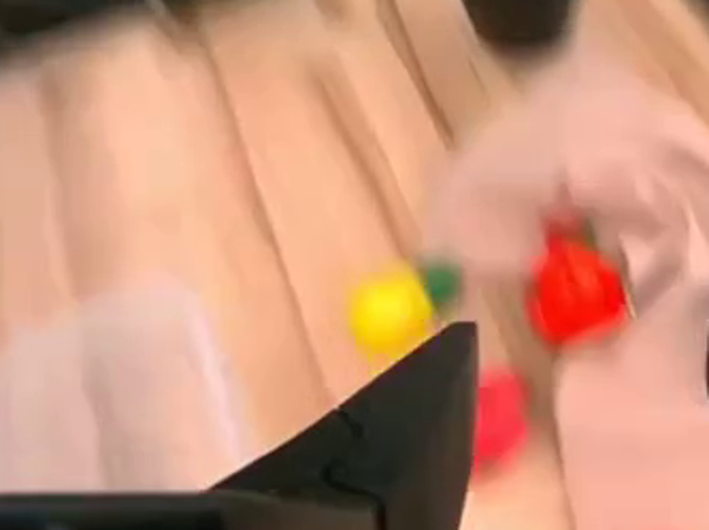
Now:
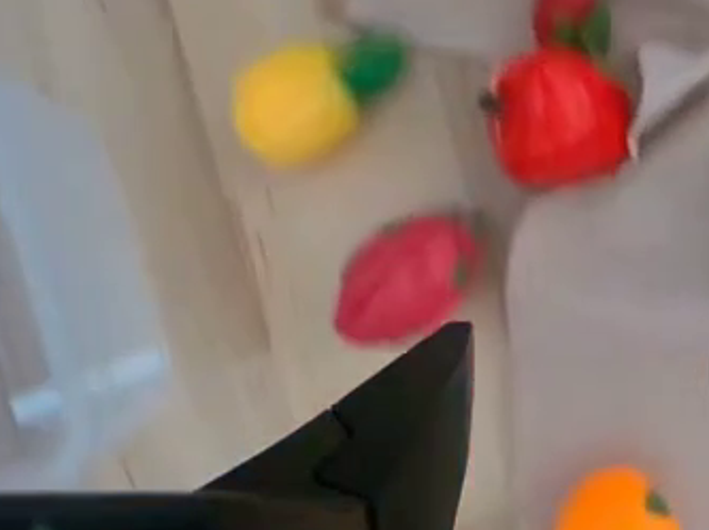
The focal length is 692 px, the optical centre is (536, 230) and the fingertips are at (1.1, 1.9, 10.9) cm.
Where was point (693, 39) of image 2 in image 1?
[652, 231]
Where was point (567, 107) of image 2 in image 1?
[581, 276]
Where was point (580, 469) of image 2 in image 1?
out of view
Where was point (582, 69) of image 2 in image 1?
[585, 256]
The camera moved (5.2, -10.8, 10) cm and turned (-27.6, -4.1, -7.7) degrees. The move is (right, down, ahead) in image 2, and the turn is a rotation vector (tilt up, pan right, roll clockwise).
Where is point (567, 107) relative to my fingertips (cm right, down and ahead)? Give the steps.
In image 1: (581, 276)
Lens distortion: small
With the camera's turn undone = (581, 276) rotated by (27.6, 4.1, 7.7) degrees = (655, -65)
Parallax in y = -65 - 107 = -172 px
Pixels from centre = -65 - 230 = -295 px
Depth = (focal length × move down - pixels from centre × move ahead) / parallax = (692 × (-10.8) - (-295) × 10) / (-172) = (-7473.6 - (-2950)) / (-172) = -4523.6 / (-172) = 26.3 cm
Right of the camera = (x - centre x) × depth / focal length = (567 - 536) × 26.3 / 692 = 1.2 cm
Down from the camera = (y - centre y) × depth / focal length = (107 - 230) × 26.3 / 692 = -4.7 cm
Offset = (right, down, depth) - fingertips = (1.2, -4.7, 26.3) - (1.1, 1.9, 10.9) = (0.1, -6.6, 15.4) cm
Would closing now pinch that exact spot? no
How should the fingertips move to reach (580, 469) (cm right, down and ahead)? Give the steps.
In image 1: out of view, so can't triangulate
Depth ≈ 31.5 cm
Right of the camera = (x - centre x) × depth / focal length = (580 - 536) × 31.5 / 692 = 2.0 cm
Down from the camera = (y - centre y) × depth / focal length = (469 - 230) × 31.5 / 692 = 10.9 cm
Offset = (right, down, depth) - fingertips = (2.0, 10.9, 31.5) - (1.1, 1.9, 10.9) = (0.9, 9.0, 20.6) cm
Would closing now pinch that exact spot? no
